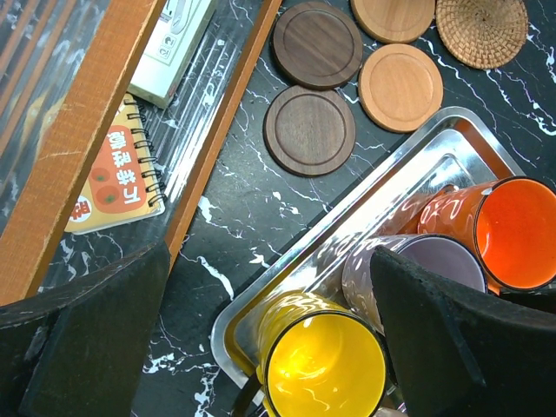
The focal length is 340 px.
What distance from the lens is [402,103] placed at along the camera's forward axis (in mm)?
338

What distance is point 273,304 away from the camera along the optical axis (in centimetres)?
31.2

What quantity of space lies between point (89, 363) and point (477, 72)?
42.4 centimetres

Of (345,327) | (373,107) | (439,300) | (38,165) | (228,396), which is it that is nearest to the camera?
(439,300)

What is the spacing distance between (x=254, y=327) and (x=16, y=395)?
10.17 inches

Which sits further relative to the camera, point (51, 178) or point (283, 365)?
point (283, 365)

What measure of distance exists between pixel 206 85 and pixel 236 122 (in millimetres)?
44

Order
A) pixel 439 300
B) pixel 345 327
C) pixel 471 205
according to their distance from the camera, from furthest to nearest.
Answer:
pixel 345 327, pixel 471 205, pixel 439 300

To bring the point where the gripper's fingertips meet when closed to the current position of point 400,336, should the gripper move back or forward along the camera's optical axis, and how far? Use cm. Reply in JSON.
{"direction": "back", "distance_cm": 3.5}

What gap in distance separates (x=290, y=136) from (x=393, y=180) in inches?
4.39

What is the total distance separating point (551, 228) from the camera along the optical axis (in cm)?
27.5

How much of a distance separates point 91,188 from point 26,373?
24.3 centimetres

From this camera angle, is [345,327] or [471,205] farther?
[345,327]

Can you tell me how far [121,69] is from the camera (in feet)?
0.50

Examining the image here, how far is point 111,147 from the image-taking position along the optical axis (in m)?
0.28

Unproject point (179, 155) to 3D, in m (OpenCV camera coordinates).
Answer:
(-0.084, -0.050, 0.310)

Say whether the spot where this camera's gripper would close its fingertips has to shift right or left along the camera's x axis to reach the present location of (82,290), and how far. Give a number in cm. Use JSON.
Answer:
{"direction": "left", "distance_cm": 4.9}

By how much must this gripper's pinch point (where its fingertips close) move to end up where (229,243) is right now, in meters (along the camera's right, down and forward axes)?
(-0.037, 0.011, 0.164)

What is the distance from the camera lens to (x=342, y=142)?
327mm

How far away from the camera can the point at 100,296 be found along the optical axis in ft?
0.30

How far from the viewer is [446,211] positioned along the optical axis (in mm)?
291

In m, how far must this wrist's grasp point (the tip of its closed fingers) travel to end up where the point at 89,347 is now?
0.08

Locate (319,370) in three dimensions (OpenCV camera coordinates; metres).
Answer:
(0.043, 0.145, 0.308)

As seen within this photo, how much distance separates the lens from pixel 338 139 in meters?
0.33

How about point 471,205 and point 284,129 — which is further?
point 284,129

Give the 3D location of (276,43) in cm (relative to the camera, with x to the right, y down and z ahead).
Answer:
(0.5, -15.7, 31.6)

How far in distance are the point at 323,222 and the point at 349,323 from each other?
3.73 inches
